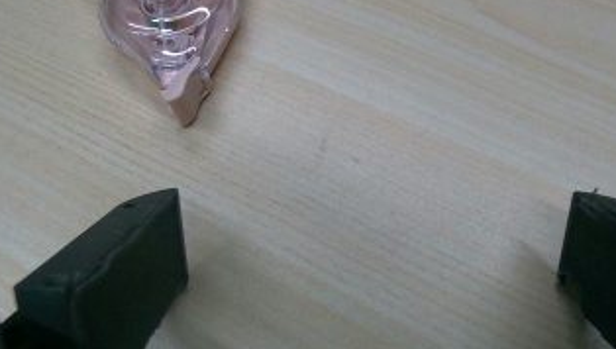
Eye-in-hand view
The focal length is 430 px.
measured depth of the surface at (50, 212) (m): 0.110
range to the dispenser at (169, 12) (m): 0.130
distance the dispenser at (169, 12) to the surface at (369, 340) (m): 0.108
